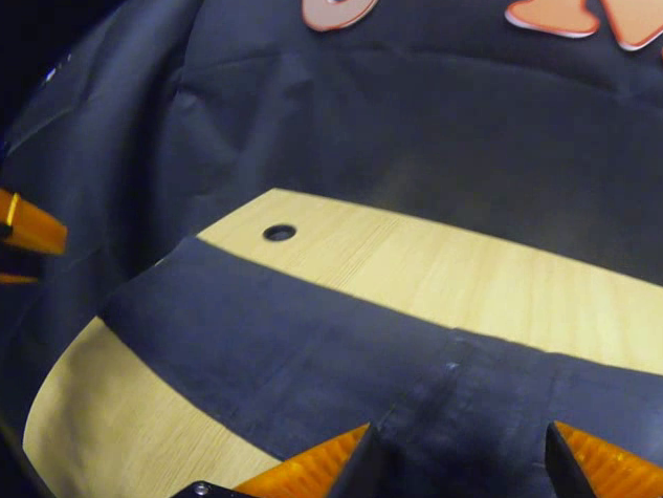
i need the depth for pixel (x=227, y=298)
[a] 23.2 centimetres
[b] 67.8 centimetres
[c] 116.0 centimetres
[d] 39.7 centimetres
d
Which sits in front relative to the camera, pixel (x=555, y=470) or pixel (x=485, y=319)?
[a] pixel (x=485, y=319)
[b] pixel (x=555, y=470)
b
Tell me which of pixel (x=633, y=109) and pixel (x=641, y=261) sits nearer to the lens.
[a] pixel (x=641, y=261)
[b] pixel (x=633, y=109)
b
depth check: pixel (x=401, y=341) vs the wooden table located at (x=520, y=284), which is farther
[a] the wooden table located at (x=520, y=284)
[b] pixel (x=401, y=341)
a
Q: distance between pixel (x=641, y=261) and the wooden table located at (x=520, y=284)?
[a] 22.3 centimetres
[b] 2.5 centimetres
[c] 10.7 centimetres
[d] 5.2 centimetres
a
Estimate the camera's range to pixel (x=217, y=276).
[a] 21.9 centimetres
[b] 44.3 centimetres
b
